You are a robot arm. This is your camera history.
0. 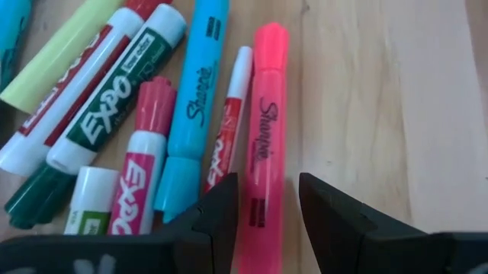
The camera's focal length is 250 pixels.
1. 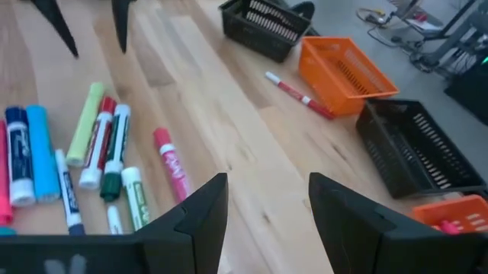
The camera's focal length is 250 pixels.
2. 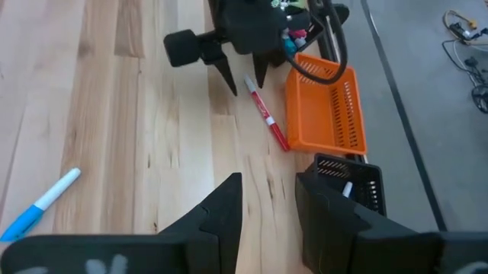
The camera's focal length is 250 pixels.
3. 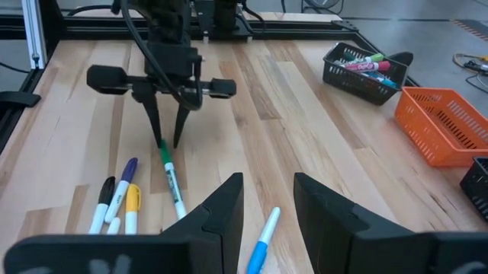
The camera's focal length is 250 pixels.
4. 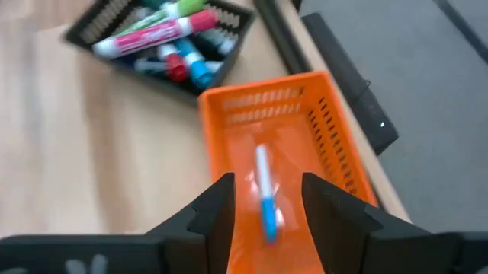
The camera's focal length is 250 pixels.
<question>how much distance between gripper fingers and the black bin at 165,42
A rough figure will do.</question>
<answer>Approximately 20 cm.</answer>
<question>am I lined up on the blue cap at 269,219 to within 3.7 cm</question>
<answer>No.</answer>
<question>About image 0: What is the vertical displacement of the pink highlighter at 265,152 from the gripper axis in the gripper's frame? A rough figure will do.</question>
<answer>1 cm up.</answer>
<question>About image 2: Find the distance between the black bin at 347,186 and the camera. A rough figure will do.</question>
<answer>Approximately 38 cm.</answer>
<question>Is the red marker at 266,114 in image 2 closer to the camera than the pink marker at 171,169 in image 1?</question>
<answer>No.</answer>
